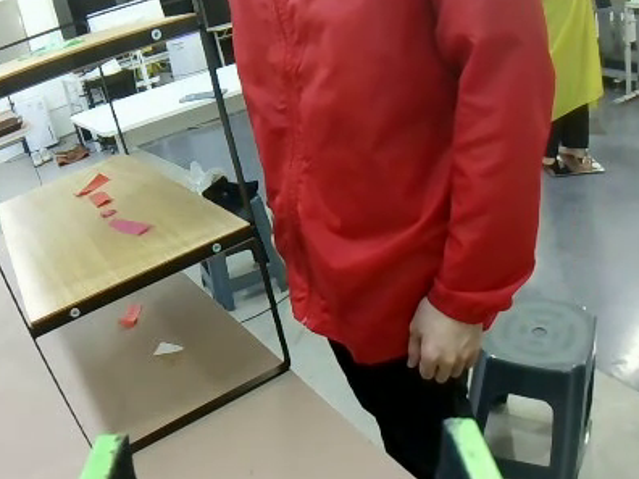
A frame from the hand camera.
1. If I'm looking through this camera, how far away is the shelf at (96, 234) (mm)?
Around 538 millimetres
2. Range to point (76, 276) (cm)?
Around 46.0 centimetres
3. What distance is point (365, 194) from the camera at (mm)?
Around 584 millimetres
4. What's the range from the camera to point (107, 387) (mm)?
Around 580 millimetres
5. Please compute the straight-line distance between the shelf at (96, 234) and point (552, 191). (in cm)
Around 251.6 centimetres
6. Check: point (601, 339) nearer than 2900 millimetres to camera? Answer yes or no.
Yes
